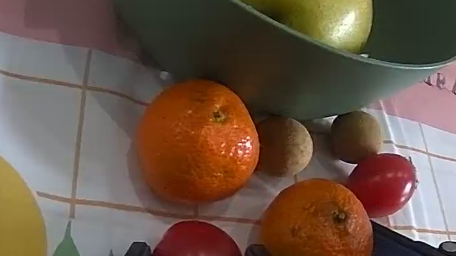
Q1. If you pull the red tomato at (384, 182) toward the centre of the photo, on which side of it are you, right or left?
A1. Left.

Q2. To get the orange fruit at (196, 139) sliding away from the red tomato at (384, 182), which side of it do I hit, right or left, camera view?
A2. Right.

